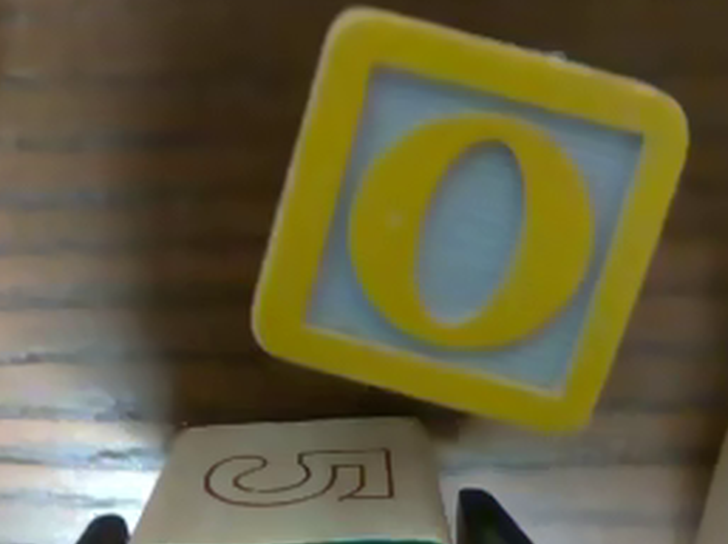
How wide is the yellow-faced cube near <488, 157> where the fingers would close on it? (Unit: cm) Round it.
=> 3
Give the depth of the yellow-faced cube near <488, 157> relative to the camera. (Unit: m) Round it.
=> 0.07
